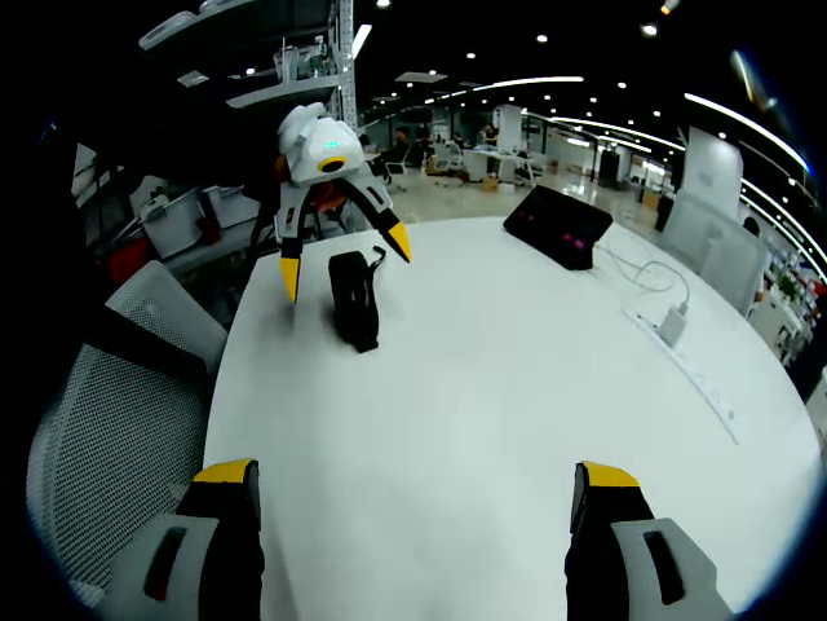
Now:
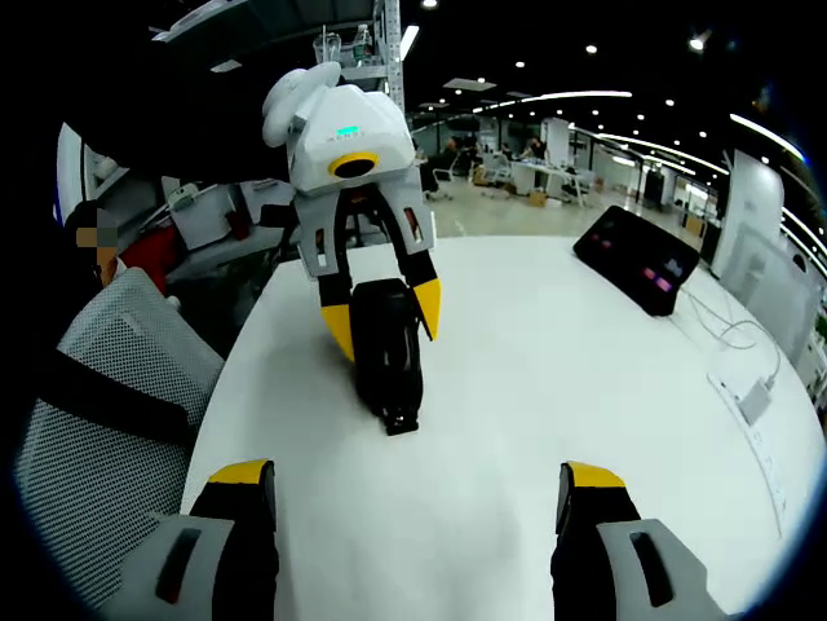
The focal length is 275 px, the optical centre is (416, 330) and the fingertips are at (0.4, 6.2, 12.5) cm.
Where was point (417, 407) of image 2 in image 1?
[376, 332]
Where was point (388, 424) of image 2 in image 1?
[357, 346]
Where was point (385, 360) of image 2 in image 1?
[352, 297]
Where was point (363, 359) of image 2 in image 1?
[339, 301]
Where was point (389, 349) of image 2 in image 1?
[355, 289]
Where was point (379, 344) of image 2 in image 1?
[348, 286]
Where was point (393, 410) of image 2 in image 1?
[361, 336]
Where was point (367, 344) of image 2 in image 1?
[341, 288]
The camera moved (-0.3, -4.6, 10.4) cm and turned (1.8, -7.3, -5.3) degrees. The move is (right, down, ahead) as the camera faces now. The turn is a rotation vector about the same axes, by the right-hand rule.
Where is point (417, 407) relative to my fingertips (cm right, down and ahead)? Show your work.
Same point in image 1: (376, 332)
Lens distortion: small
With the camera's turn undone = (376, 332) rotated by (-1.8, 7.3, 5.3) degrees = (411, 339)
Disparity in y = 339 - 407 = -68 px
Pixels from centre = 339 - 330 = 9 px
Depth = (focal length * move down - pixels from centre * move ahead) / disparity = (275 * (-4.6) - 9 * 10.4) / (-68) = (-1265 - 93.6) / (-68) = -1358.6 / (-68) = 20.0 cm
Right of the camera = (x - centre x) * depth / focal length = (417 - 416) * 20.0 / 275 = 0.1 cm
Down from the camera = (y - centre y) * depth / focal length = (407 - 330) * 20.0 / 275 = 5.6 cm
Offset = (right, down, depth) - fingertips = (0.1, 5.6, 20.0) - (0.4, 6.2, 12.5) = (-0.3, -0.6, 7.5) cm
If I closed now, would that point be between the fingertips? no
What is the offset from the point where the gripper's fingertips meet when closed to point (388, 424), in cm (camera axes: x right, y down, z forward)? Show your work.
Same point in image 1: (357, 346)
Lens distortion: small
With the camera's turn undone = (357, 346) rotated by (-1.8, 7.3, 5.3) degrees = (391, 350)
Disparity in y = 350 - 424 = -74 px
Pixels from centre = 350 - 330 = 20 px
Depth = (focal length * move down - pixels from centre * move ahead) / disparity = (275 * (-4.6) - 20 * 10.4) / (-74) = (-1265 - 208) / (-74) = -1473 / (-74) = 19.9 cm
Right of the camera ~ -2.1 cm
Down from the camera ~ 7.1 cm
Offset = (right, down, depth) - fingertips = (-2.1, 7.1, 19.9) - (0.4, 6.2, 12.5) = (-2.5, 0.9, 7.4) cm
If I closed now, would that point be between the fingertips? no
